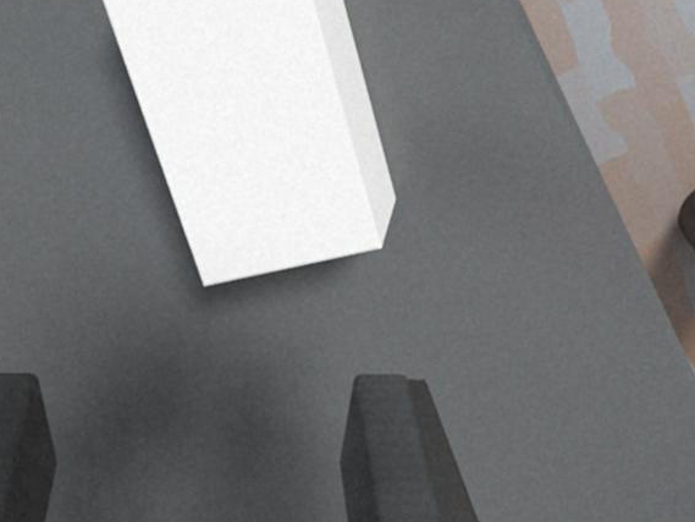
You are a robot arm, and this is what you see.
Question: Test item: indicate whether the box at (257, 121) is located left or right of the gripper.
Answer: right

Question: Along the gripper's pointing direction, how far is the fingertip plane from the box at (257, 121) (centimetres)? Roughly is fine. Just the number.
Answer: 7

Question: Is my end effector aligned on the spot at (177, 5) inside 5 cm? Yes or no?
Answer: yes

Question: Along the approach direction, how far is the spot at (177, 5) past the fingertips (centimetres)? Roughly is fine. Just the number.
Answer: 9

